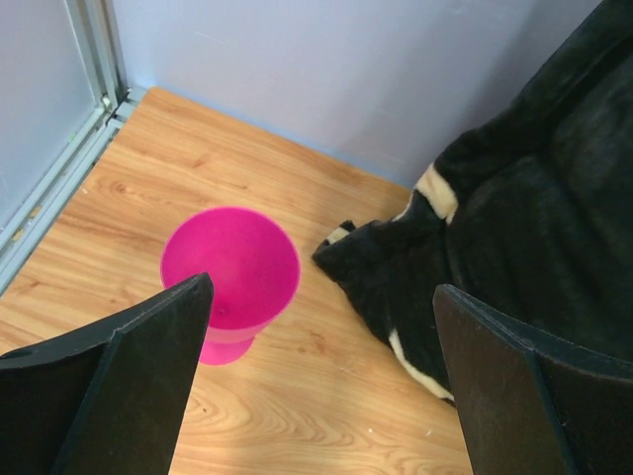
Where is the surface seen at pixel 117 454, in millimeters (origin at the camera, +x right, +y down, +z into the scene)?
(-46, 48, 86)

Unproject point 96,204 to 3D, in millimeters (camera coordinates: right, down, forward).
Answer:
(-234, -38, 396)

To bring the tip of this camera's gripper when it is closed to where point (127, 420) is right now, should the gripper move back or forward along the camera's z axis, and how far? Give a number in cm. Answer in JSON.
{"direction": "back", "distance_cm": 6.0}

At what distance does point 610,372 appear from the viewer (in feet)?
0.220

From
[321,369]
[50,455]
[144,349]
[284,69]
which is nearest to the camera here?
[50,455]

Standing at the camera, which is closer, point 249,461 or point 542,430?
point 542,430

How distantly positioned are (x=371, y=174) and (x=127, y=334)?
0.462 metres

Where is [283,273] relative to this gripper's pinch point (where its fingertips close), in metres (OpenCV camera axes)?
(-0.026, 0.004, 0.118)

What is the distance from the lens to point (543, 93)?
8.58 inches

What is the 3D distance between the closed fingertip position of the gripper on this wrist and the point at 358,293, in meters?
0.257

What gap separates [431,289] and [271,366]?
17.3 cm

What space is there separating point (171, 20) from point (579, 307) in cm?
44.6

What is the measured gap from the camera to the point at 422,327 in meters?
0.332

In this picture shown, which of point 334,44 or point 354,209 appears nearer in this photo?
point 334,44

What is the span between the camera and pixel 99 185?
40.5 cm

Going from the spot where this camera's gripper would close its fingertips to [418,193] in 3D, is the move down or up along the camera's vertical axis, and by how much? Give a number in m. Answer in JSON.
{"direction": "up", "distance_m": 0.059}

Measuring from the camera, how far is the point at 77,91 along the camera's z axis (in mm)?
448

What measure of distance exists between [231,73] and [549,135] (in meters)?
0.345

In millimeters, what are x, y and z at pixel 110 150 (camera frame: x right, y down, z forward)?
(-236, -100, 426)

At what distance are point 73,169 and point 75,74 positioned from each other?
0.349 ft

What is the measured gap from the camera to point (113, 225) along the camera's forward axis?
15.42 inches

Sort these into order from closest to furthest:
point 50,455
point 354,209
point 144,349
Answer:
point 50,455
point 144,349
point 354,209

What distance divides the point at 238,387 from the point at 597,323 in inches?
11.41

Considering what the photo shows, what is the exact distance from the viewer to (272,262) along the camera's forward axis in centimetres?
27.7

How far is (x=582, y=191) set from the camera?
8.17 inches

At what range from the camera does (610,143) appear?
0.636 feet

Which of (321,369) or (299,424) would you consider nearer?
(299,424)
